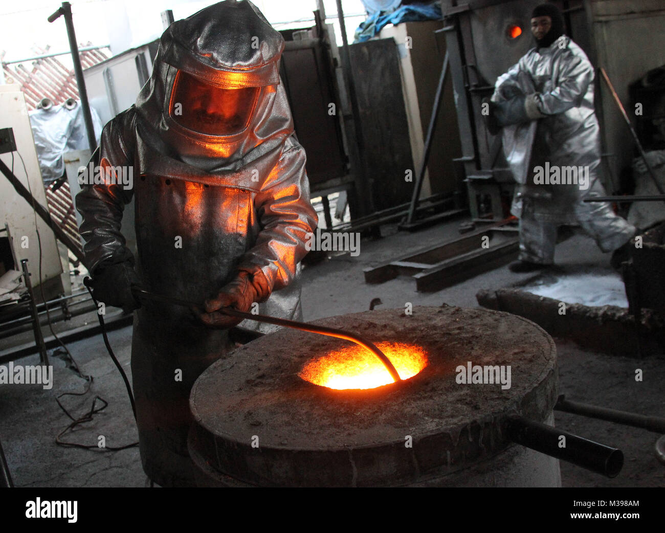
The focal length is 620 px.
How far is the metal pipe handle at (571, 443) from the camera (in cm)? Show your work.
Endpoints: (505, 426), (622, 466)
Actual span ≈ 24.5 cm
Span in pixels = √((622 - 505)² + (466 - 426)²) = 124 px
Depth = focal length × actual span / span in pixels = 620 × 24.5 / 124 = 122.5 cm
